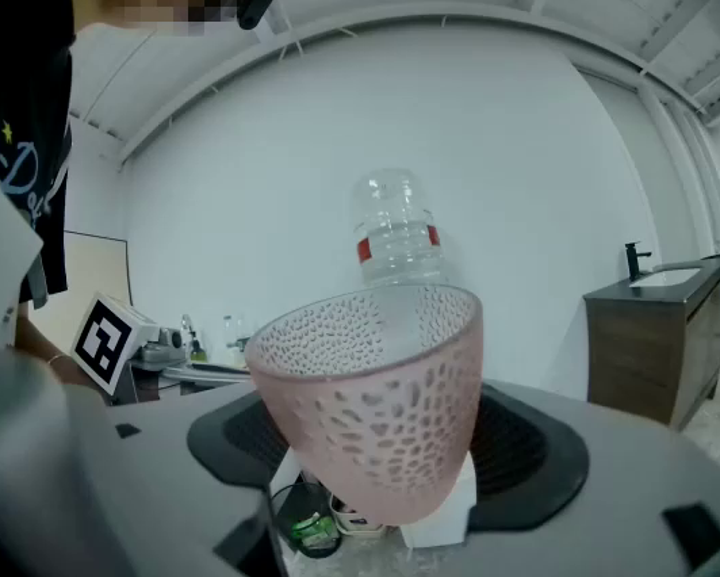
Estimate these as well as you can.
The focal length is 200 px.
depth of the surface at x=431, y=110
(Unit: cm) 70.2 centimetres
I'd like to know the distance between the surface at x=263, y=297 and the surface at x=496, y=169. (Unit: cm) 111.8 centimetres
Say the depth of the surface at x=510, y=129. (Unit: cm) 63.2 centimetres
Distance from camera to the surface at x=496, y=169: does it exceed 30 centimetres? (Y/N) Y
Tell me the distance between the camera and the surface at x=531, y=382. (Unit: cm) 63.7 centimetres
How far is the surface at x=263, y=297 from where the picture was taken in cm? 83.8 centimetres
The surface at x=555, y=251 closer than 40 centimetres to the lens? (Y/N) N
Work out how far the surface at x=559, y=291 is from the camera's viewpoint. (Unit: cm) 61.8 centimetres
